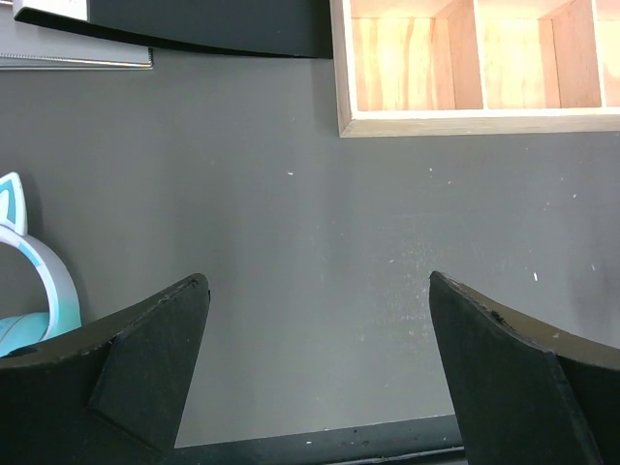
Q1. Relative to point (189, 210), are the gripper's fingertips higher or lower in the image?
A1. In the image, the gripper's fingertips appear lower than point (189, 210).

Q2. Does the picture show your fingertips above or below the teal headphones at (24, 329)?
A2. In the picture, the fingertips are above the teal headphones at (24, 329).

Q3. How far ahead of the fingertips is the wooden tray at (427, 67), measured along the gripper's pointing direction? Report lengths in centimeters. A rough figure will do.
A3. Still 26 cm.

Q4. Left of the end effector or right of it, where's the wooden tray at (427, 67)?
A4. I'm going with right.

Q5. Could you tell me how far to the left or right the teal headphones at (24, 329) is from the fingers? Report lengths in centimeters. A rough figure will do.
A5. For the teal headphones at (24, 329): 20 cm to the left.

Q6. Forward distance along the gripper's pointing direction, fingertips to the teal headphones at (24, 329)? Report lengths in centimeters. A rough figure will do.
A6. The teal headphones at (24, 329): 3 cm.

